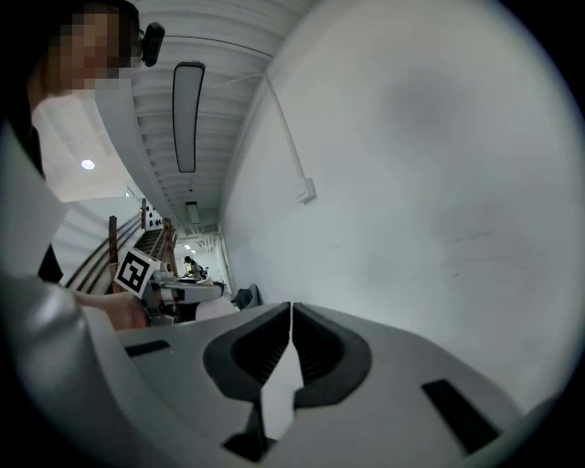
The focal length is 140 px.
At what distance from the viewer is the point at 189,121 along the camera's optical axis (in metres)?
0.739

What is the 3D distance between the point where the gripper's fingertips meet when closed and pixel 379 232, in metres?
0.377

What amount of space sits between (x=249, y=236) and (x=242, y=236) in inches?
10.60

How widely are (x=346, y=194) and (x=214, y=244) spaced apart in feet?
19.526

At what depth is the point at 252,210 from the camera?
1200 millimetres

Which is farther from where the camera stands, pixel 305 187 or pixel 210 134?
pixel 210 134

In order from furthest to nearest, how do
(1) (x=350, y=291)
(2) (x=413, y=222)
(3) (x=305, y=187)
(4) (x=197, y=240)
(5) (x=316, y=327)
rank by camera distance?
1. (4) (x=197, y=240)
2. (3) (x=305, y=187)
3. (1) (x=350, y=291)
4. (2) (x=413, y=222)
5. (5) (x=316, y=327)

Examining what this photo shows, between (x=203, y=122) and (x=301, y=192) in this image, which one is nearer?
(x=301, y=192)

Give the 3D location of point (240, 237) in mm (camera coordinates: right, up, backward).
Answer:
(-665, -52, -1688)

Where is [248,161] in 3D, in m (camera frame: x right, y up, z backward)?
(-0.417, 0.665, -1.160)

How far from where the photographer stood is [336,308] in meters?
0.544

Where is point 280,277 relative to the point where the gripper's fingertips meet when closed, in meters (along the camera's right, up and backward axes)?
(-0.085, -0.258, -0.832)

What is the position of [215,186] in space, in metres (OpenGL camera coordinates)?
(-1.519, 0.901, -2.409)

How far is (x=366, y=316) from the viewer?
0.428 meters

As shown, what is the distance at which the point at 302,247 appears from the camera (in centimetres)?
68.8

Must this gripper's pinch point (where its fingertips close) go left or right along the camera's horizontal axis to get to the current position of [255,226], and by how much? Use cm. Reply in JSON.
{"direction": "left", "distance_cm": 32.5}

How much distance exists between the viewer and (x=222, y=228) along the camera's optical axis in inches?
120.06

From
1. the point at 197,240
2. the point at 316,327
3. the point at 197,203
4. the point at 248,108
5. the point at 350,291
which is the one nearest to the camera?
the point at 316,327

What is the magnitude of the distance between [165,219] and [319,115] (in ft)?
11.571

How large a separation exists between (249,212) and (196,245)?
5.369 metres

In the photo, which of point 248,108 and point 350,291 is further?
point 248,108

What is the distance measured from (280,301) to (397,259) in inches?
35.64

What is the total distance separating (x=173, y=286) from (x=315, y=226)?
522mm

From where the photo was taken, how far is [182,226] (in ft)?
11.393

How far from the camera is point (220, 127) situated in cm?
124.1

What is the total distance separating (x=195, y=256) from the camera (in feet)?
16.734

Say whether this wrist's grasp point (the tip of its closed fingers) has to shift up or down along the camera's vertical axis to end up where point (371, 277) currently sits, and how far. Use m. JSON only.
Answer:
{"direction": "down", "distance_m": 0.093}
